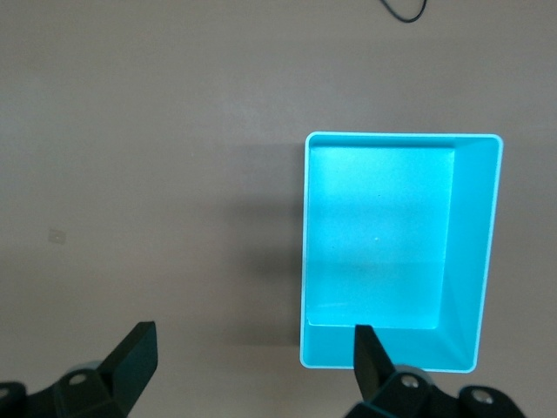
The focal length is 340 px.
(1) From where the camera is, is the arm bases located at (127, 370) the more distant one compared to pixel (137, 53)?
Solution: No
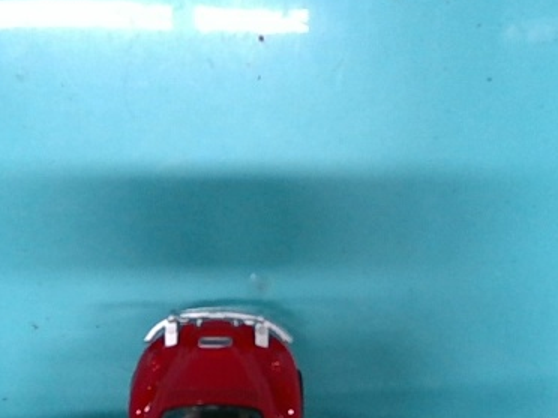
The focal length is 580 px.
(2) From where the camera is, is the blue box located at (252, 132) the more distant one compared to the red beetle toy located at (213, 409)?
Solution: Yes
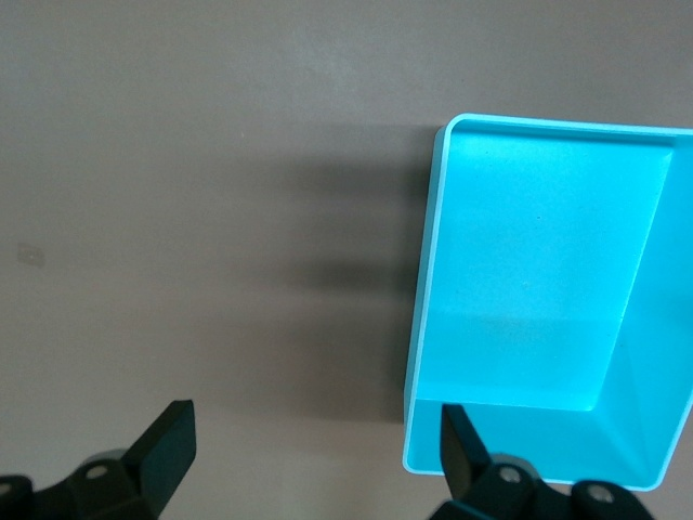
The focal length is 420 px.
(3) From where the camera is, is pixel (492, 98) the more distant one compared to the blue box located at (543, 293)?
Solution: No
